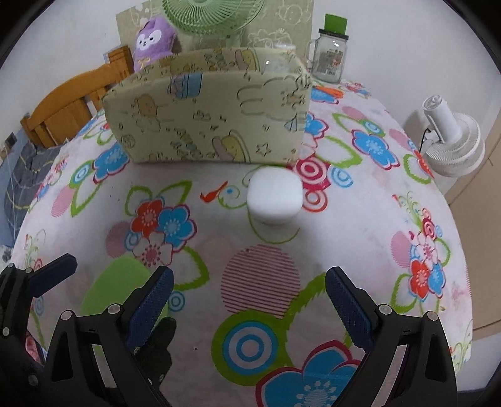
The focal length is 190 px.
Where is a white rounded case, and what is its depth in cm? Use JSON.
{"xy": [275, 195], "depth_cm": 15.4}
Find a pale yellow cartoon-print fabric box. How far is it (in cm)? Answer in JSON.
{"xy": [206, 119], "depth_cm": 14.6}
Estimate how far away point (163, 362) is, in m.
0.07
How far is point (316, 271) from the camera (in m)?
0.14
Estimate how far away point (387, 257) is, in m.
0.14
